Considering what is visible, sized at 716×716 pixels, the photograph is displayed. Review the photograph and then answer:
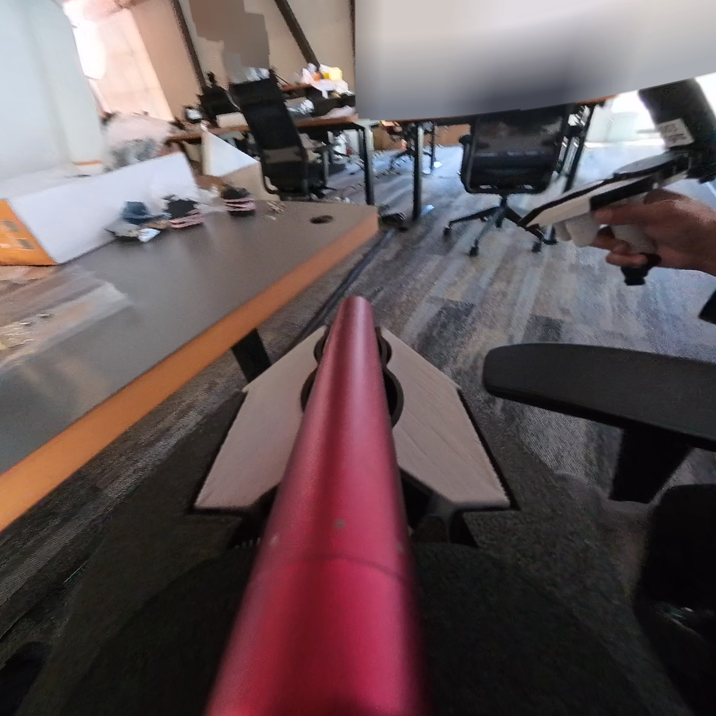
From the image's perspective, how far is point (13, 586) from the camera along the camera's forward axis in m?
0.813

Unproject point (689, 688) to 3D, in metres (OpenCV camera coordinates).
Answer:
(0.180, 0.179, 0.163)

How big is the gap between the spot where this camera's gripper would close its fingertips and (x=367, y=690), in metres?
0.128

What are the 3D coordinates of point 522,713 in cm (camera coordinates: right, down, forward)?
(2.0, 4.3, 3.7)

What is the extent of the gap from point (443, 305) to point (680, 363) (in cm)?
131.4

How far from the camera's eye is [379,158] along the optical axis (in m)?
4.771

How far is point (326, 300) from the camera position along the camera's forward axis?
5.732 ft

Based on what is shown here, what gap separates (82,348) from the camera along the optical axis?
0.859ft

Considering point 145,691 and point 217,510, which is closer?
point 145,691

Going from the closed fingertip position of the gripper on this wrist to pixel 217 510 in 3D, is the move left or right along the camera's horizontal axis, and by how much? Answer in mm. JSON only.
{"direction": "left", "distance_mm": 29}

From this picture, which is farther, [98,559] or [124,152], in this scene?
[124,152]

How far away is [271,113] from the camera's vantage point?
1893 millimetres

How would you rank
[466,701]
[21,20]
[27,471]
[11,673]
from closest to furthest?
[466,701], [27,471], [21,20], [11,673]

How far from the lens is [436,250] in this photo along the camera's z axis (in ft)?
6.815

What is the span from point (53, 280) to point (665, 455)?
0.701 m

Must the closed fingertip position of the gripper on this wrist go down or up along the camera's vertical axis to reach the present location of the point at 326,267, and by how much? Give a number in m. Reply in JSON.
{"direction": "up", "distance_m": 0.102}

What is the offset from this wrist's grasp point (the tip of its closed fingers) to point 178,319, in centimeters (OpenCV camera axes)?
(-16.7, -2.1, 12.7)

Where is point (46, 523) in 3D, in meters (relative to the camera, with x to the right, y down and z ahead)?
(-0.964, 0.511, 0.931)

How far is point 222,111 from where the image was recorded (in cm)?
331.2

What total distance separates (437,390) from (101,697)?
0.284 ft

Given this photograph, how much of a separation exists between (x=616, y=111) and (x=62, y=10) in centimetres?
547.7

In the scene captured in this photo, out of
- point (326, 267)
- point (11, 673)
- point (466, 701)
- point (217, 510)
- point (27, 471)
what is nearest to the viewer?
point (466, 701)

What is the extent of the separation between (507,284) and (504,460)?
5.985ft

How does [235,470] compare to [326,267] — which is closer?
[235,470]

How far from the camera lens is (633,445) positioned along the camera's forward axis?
0.286 m

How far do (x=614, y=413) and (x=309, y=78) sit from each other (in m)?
5.035

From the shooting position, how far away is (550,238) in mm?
1965
